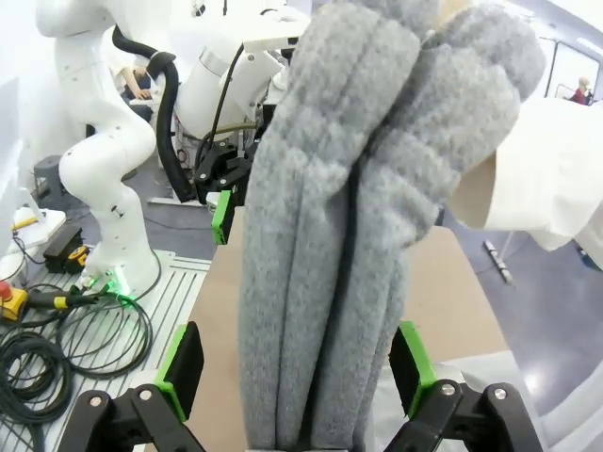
As seen in the photo, which lies farther from the camera: point column 220, row 298 or point column 129, row 415? Answer in a sentence.
Point column 220, row 298 lies farther out.
As seen in the photo, which lies farther from the camera: point column 100, row 92 or point column 15, row 187? Answer in a sentence.
Point column 15, row 187 lies farther out.
As seen in the photo, which lies farther from the camera: point column 208, row 404 or point column 109, row 243? Answer in a sentence.
Point column 109, row 243 lies farther out.
From where this photo was taken, how far away is point column 154, row 364? Give it in centimeters. Tell me briefly.
Maybe 61.1 cm.
